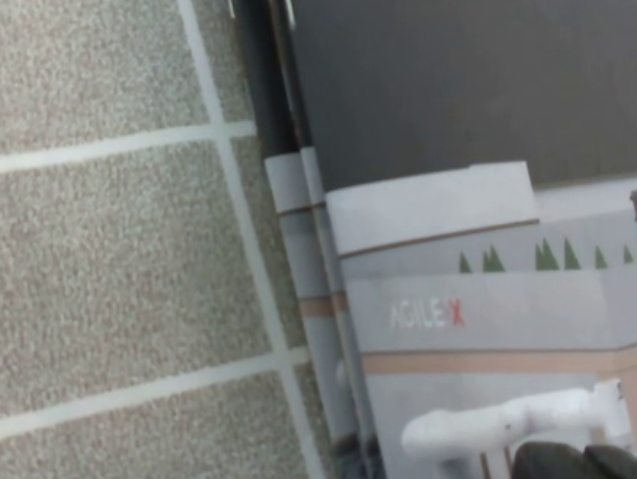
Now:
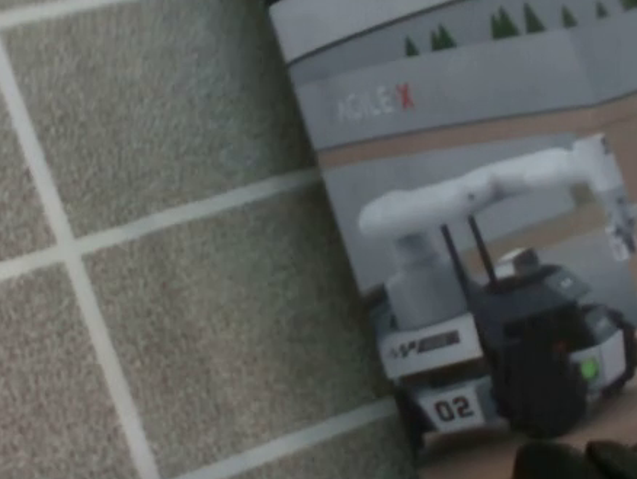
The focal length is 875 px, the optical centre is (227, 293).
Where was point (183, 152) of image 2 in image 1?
[114, 332]
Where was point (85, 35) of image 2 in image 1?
[23, 197]
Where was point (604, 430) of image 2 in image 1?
out of view
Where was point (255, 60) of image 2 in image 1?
[201, 238]
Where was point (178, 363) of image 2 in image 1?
out of view
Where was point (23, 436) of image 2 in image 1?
out of view
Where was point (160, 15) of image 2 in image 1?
[107, 181]
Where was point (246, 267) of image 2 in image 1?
[166, 465]
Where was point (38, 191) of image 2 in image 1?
out of view
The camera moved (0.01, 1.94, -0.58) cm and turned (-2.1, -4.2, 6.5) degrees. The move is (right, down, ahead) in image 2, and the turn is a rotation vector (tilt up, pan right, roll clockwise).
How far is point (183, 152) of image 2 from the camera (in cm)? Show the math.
In image 1: (114, 332)
Lens distortion: small
Without the rotation = (114, 332) rotated by (2.1, 4.2, -6.5) degrees = (182, 309)
Shift in y = 309 - 152 = 157 px
Pixels from centre = 309 - 293 = 16 px
Depth = (focal length * move down - pixels from centre * move ahead) / shift = (875 * 1.94 - 16 * (-0.58)) / 157 = (1697.5 - (-9.28)) / 157 = 1706.78 / 157 = 10.9 cm
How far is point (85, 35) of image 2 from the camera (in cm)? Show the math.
In image 1: (23, 197)
Lens distortion: small
Without the rotation = (23, 197) rotated by (2.1, 4.2, -6.5) degrees = (78, 186)
Shift in y = 186 - 35 = 151 px
Pixels from centre = 186 - 293 = -107 px
Depth = (focal length * move down - pixels from centre * move ahead) / shift = (875 * 1.94 - (-107) * (-0.58)) / 151 = (1697.5 - 62.06) / 151 = 1635.44 / 151 = 10.8 cm
